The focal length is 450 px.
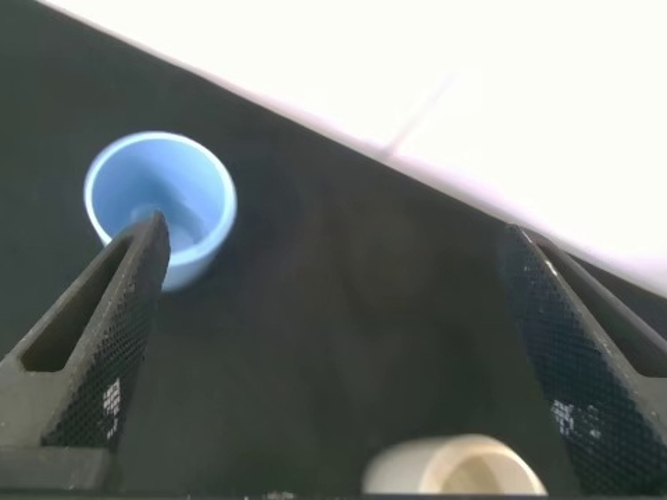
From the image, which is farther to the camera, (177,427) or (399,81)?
(399,81)

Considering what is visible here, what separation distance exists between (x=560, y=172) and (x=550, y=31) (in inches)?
5.16

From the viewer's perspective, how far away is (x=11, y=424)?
6.4cm

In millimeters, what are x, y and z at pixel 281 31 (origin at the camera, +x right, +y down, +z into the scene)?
(-43, -176, 362)

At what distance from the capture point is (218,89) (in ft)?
1.280

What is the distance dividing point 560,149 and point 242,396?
1.053 ft

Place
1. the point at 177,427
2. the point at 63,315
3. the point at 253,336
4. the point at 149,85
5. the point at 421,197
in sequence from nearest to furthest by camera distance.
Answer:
the point at 63,315
the point at 177,427
the point at 253,336
the point at 149,85
the point at 421,197

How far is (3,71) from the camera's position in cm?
33.2

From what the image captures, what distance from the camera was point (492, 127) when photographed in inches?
15.32

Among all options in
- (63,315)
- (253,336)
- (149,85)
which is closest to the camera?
(63,315)

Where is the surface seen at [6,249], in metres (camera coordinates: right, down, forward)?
(-0.222, -0.001, 0.288)

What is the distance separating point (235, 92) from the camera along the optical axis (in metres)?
0.398

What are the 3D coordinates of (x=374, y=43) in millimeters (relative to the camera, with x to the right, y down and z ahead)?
(31, -159, 352)

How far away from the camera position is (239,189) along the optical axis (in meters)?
0.363

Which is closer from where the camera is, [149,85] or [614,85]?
[614,85]

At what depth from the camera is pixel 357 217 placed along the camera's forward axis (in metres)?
0.394

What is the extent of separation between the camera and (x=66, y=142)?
0.328 meters

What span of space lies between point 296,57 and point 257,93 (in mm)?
50

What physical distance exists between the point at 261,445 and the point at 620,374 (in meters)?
0.269

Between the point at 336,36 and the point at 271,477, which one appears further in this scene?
the point at 336,36

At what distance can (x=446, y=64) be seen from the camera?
0.356m

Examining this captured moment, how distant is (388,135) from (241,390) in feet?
0.859

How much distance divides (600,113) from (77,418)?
1.289 feet
